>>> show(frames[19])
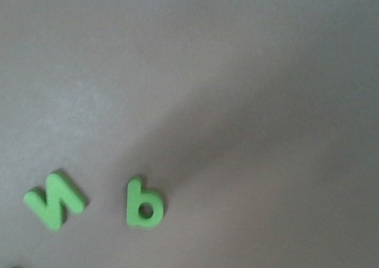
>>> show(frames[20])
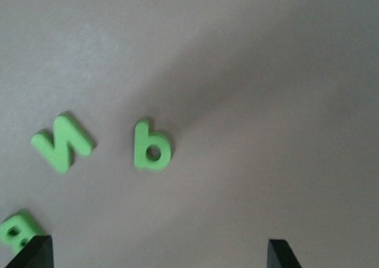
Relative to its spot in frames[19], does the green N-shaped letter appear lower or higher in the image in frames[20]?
Higher

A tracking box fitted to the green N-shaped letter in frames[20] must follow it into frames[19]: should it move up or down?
Down

